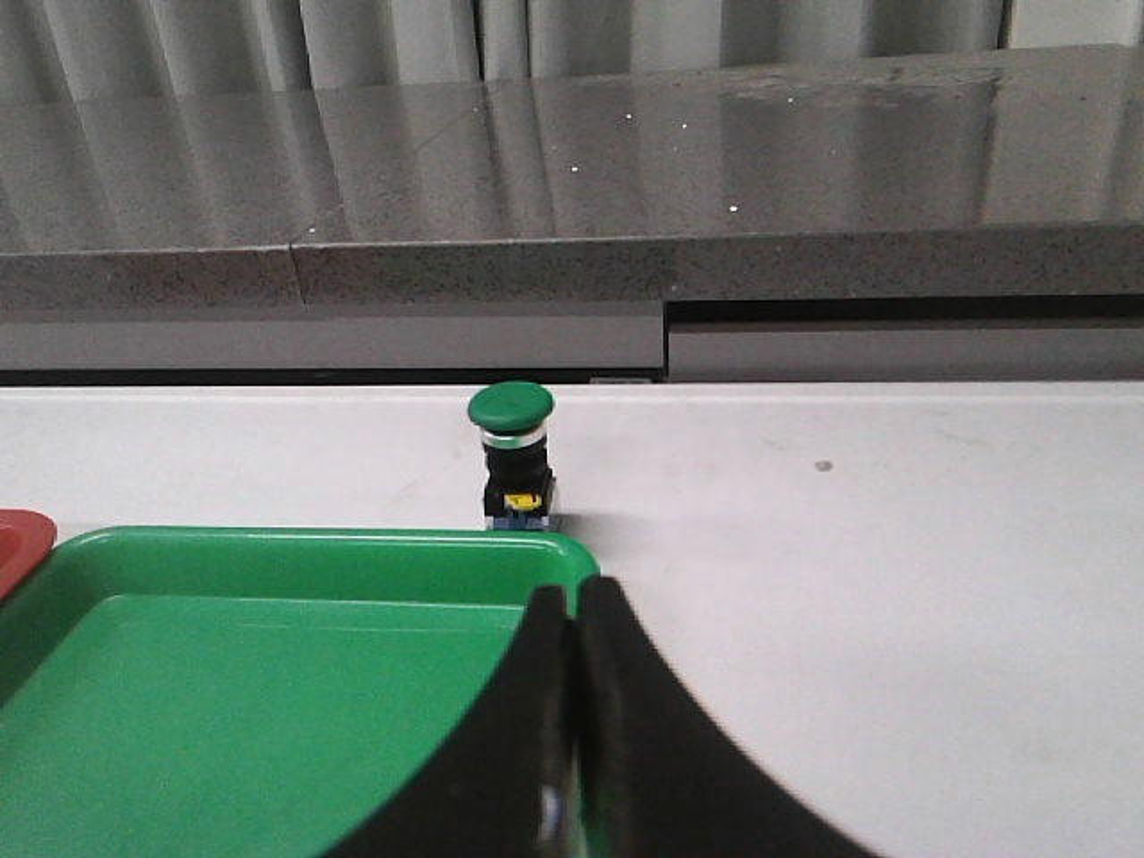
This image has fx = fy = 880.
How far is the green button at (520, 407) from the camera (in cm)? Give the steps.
Physical size ≈ 3.6 cm
Opposite edges: (469, 407), (551, 407)
Apparent size = 551 − 469 = 82 px
Depth = focal length × physical size / apparent size = 880 × 3.6 / 82 = 38.6 cm
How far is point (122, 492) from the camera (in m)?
0.49
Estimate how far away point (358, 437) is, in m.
0.52
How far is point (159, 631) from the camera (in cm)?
38.6
